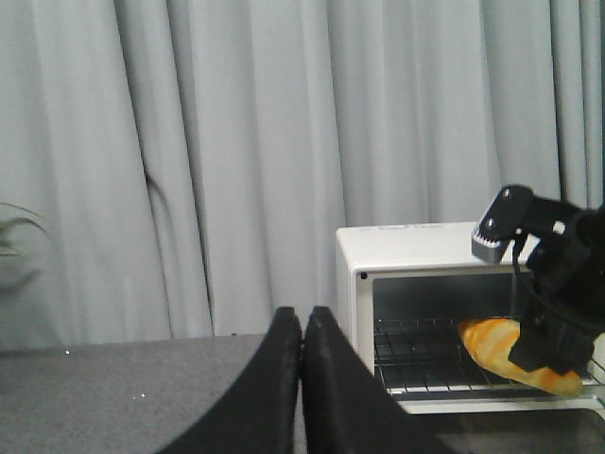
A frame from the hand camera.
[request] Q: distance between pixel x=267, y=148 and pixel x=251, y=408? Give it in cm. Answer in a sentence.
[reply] A string stretched from pixel x=267, y=148 to pixel x=251, y=408 would measure 74 centimeters.
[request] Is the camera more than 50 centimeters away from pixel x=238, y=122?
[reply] Yep
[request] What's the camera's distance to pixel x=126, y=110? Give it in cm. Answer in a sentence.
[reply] The estimated depth of pixel x=126, y=110 from the camera is 77 centimeters.
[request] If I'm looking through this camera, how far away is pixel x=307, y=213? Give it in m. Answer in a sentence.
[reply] Pixel x=307, y=213 sits 0.81 meters from the camera.
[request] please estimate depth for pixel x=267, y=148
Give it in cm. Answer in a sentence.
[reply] Relative to the camera, pixel x=267, y=148 sits at a depth of 79 centimeters.
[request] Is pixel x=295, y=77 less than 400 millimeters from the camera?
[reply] Nope
